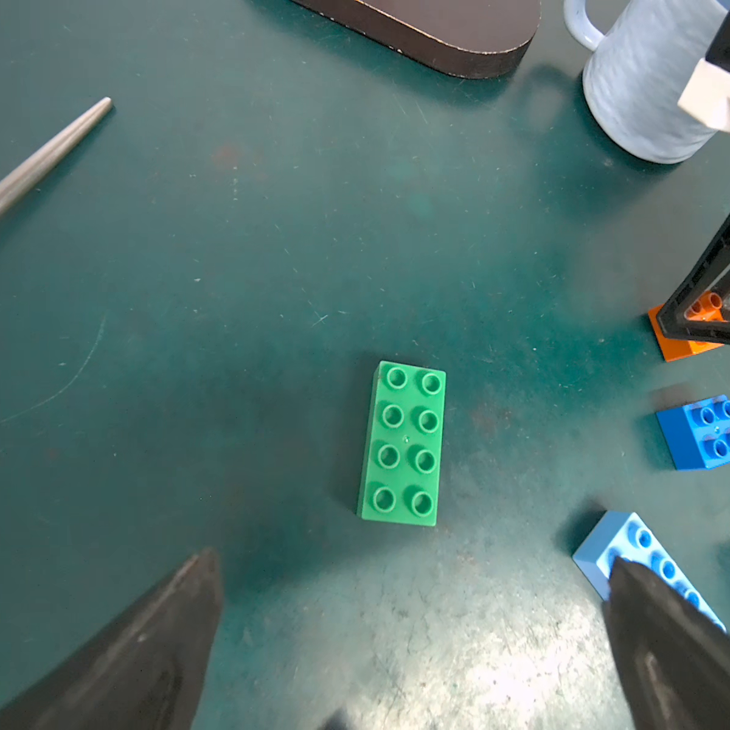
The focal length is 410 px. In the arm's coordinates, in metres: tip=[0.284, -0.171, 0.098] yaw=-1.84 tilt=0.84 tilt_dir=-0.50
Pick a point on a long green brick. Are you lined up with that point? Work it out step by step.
Long green brick: pixel (405, 443)
Where the gripper would land if lowered straight down: (365, 551)
Offset right in the picture ≈ 0.014 m
Offset up in the picture ≈ 0.041 m
Picture right, in the arm's axes = (cos(yaw), sin(yaw)) = (cos(-1.84), sin(-1.84)) = (-0.266, -0.964)
Picture up, in the arm's axes = (-sin(yaw), cos(yaw)) = (0.964, -0.266)
Move = offset right * picture right + offset up * picture up = 0.014 * (-0.266, -0.964) + 0.041 * (0.964, -0.266) = (0.036, -0.024) m
Target = tip + move = (0.284, -0.171) + (0.036, -0.024) = (0.320, -0.195) m
Distance to move = sqrt(0.036^2 + (-0.024)^2) = 0.043 m
Lined up (within 0.02 m)? 0.043 >= 0.02, so no
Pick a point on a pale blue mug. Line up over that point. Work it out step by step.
Pale blue mug: pixel (639, 83)
Where the gripper would land if lowered straight down: (365, 551)
Offset right in the picture ≈ 0.157 m
Offset up in the picture ≈ 0.251 m
Picture right, in the arm's axes = (cos(yaw), sin(yaw)) = (cos(-1.84), sin(-1.84)) = (-0.266, -0.964)
Picture up, in the arm's axes = (-sin(yaw), cos(yaw)) = (0.964, -0.266)
Move = offset right * picture right + offset up * picture up = 0.157 * (-0.266, -0.964) + 0.251 * (0.964, -0.266) = (0.200, -0.218) m
Target = tip + move = (0.284, -0.171) + (0.200, -0.218) = (0.484, -0.389) m
Distance to move = sqrt(0.200^2 + (-0.218)^2) = 0.296 m
Lined up already (within 0.02 m)? 0.296 >= 0.02, so no
